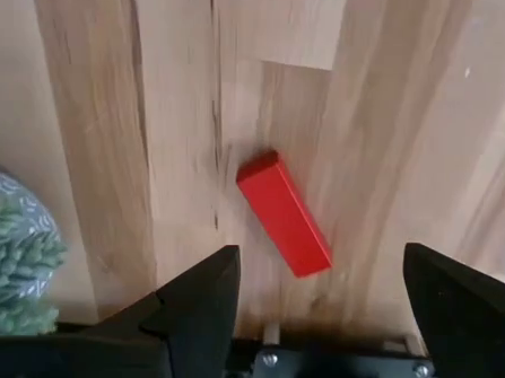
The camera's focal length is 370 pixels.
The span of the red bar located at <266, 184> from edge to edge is 0.026 m.
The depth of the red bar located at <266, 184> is 0.191 m.
